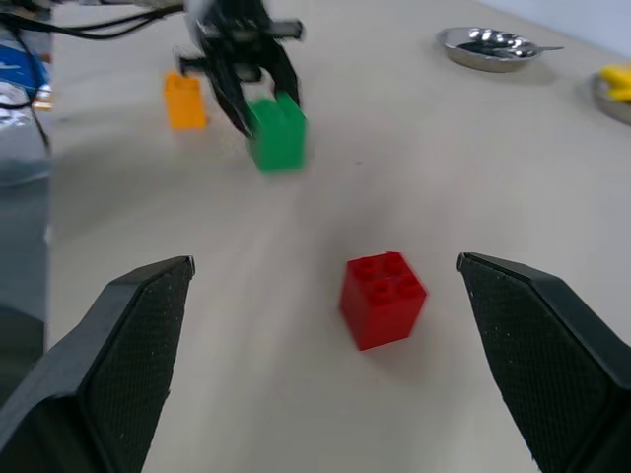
**How far is the spot at <283, 200> from me, looking through this camera in cm?**
Roughly 29.4 centimetres.

**For the spot at <290, 130> and the spot at <148, 319>, whose distance to the camera is larger?**
The spot at <290, 130>.

**Find the distance between the spot at <500, 383> and the camera. (in cm)**
Roughly 8.3 centimetres.

**Please give distance of the spot at <290, 130> from the spot at <115, 377>. (in cm)**
Roughly 24.8 centimetres.

**The spot at <115, 377> and the spot at <172, 301>: which one is nearer to the camera?**
The spot at <115, 377>.

